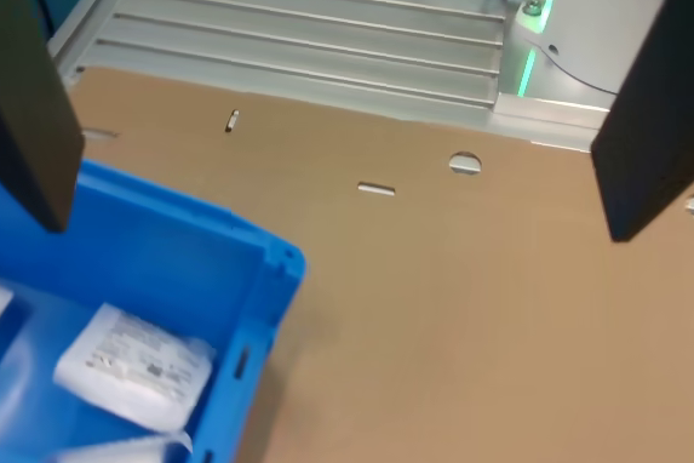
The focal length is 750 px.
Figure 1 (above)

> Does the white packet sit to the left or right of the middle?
left
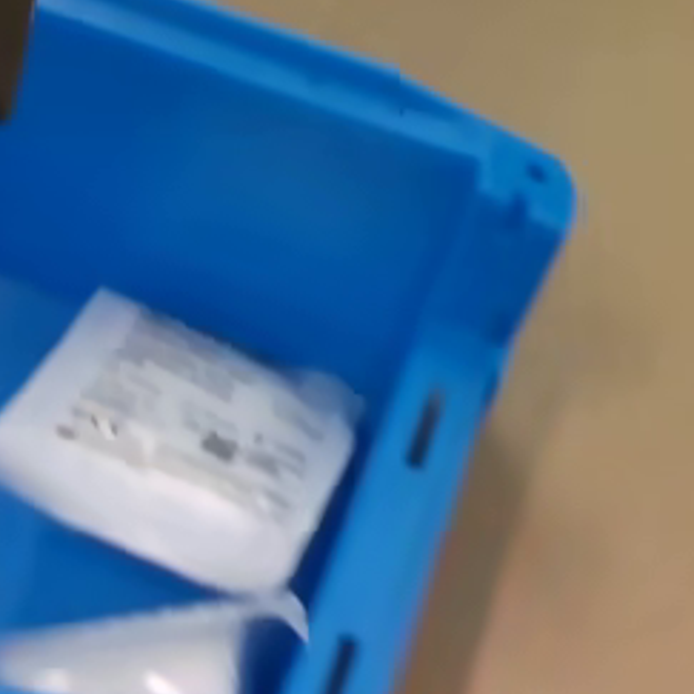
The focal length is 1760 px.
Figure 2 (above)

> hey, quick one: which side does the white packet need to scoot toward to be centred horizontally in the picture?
right
